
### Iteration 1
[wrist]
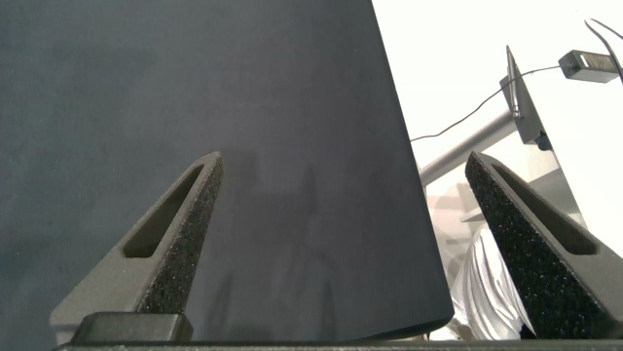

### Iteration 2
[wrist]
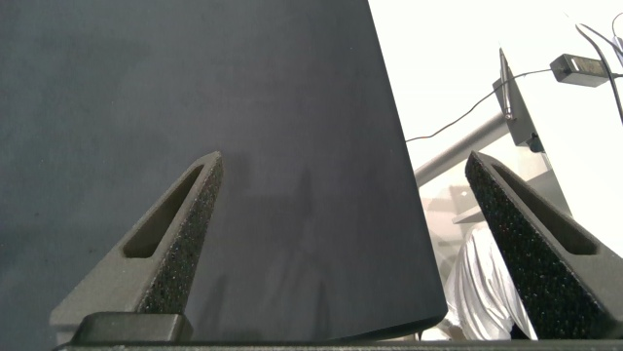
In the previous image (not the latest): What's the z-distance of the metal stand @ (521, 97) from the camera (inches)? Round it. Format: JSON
{"estimate_in": 27}
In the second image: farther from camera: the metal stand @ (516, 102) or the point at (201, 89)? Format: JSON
{"estimate": "metal stand @ (516, 102)"}
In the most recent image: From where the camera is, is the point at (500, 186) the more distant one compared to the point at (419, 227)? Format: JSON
{"estimate": false}
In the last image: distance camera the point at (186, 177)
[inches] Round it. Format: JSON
{"estimate_in": 4}
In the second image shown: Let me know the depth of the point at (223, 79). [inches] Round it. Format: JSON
{"estimate_in": 16}
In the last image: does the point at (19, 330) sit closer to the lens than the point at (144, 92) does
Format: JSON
{"estimate": true}
